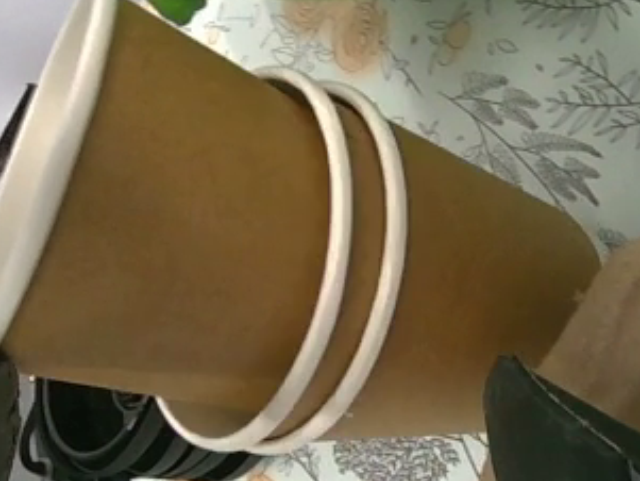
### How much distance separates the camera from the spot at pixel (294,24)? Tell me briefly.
That's 36.5 cm.

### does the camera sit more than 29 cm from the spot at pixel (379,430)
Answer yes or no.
no

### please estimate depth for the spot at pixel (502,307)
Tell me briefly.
Around 19.0 cm.

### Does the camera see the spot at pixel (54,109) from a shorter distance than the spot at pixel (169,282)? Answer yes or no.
no

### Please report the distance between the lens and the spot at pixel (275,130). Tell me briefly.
Its depth is about 16.3 cm.

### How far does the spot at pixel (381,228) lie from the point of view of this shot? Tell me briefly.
Somewhere near 16.6 cm.

